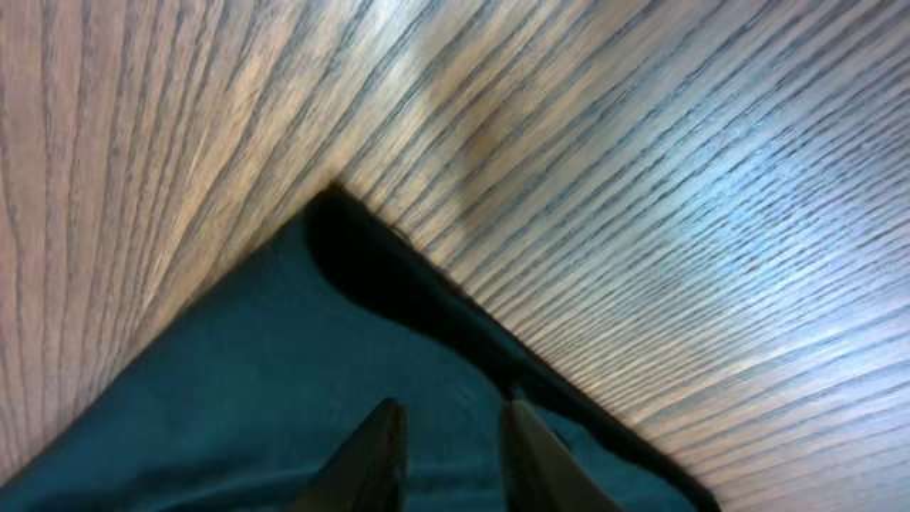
Which side of the fingers is the dark cloth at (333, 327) on, and how far over?
=> left 4.2 cm
In the direction the gripper is pointing, how far off is the dark cloth?
=> 6.7 cm
